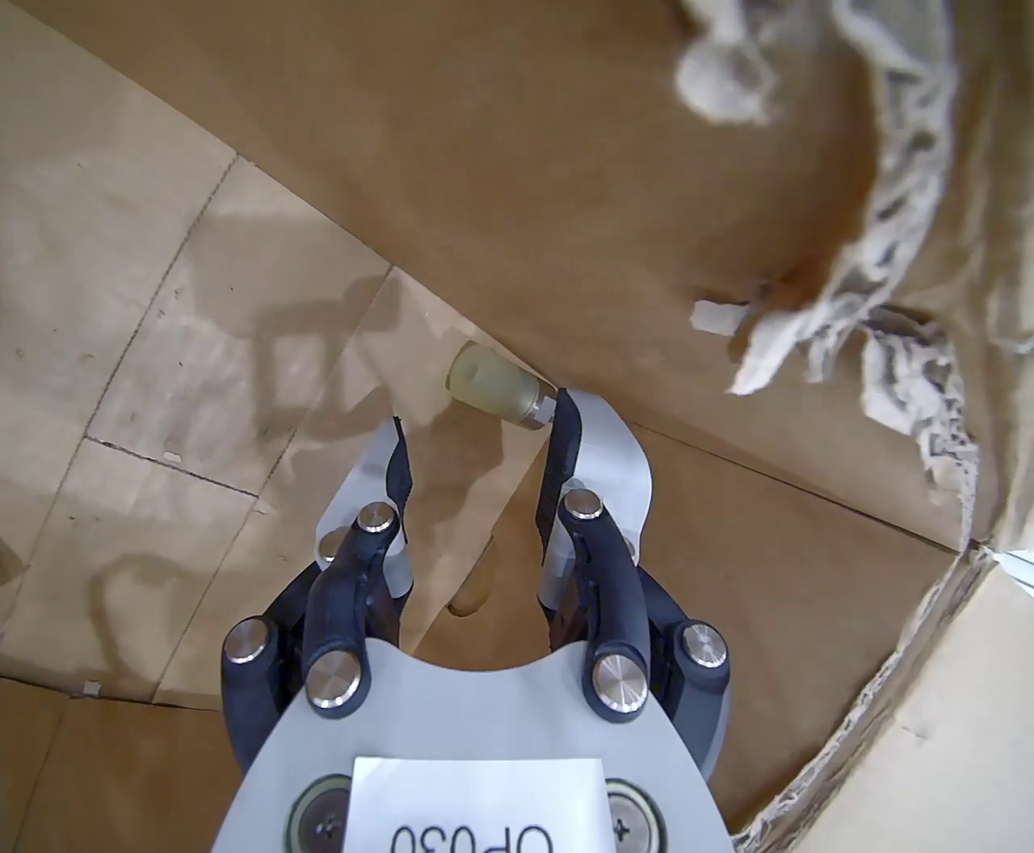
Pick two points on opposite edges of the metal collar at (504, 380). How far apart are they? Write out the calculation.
Real size: about 2.4 cm
Endpoints: (491, 414), (513, 362)
Apparent size = sqrt((513 - 491)^2 + (414 - 362)^2) = 56 px
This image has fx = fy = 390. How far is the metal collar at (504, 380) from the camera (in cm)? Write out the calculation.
Depth = focal length * real size / apparent size = 390 * 2.4 / 56 = 16.7 cm
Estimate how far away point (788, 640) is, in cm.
10.4
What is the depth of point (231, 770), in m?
0.16
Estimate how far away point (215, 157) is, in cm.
12.3
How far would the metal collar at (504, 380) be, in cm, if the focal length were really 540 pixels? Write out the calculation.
Depth = focal length * real size / apparent size = 540 * 2.4 / 56 = 23.1 cm
